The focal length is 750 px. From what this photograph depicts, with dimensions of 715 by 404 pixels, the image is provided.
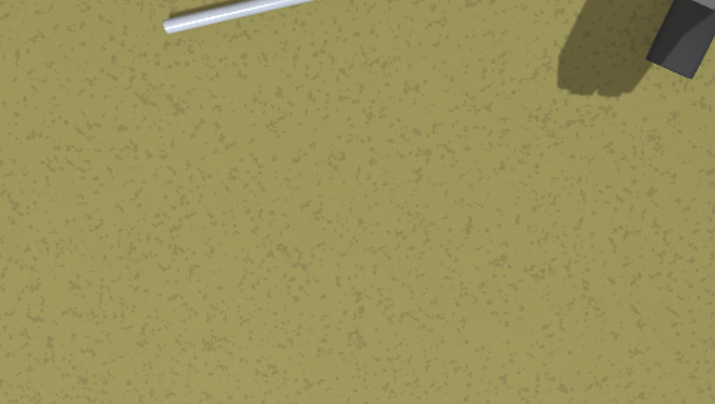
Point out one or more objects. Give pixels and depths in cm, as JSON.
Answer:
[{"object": "plug", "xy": [689, 28], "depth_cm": 19.9}]

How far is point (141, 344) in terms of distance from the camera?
0.250 meters

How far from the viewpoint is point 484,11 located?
0.696ft

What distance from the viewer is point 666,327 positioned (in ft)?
0.740

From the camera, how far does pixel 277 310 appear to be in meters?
0.241

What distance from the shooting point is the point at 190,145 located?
0.233 m

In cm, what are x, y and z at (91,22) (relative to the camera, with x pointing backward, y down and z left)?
(-22.9, -5.2, 7.7)

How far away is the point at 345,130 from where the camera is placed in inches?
8.88

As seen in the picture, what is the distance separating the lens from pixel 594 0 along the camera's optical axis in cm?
20.7

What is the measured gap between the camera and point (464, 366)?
0.778ft
